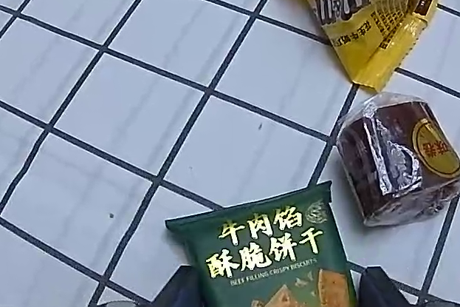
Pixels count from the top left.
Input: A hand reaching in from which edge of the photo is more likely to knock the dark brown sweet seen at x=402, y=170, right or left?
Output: right
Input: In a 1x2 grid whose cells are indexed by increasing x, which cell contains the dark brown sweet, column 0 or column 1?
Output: column 1
